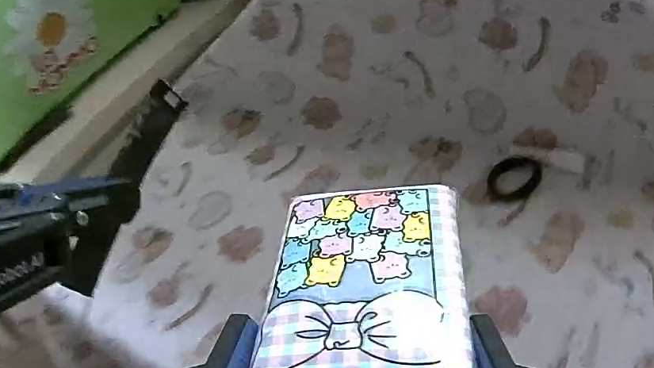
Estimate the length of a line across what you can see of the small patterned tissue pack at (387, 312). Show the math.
Real span: about 4.7 cm
Edges: (264, 322), (466, 306)
Span in the image = sqrt((466 - 264)^2 + (322 - 306)^2) = 203 px
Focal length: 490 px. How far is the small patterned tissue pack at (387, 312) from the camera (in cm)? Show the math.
Distance from the camera = focal length * real span / span in the image = 490 * 4.7 / 203 = 11.3 cm
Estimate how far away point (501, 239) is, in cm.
28.1
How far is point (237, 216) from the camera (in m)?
0.330
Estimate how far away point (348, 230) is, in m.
0.133
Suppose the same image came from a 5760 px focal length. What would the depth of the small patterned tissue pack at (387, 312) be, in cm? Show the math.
Distance from the camera = focal length * real span / span in the image = 5760 * 4.7 / 203 = 133.4 cm
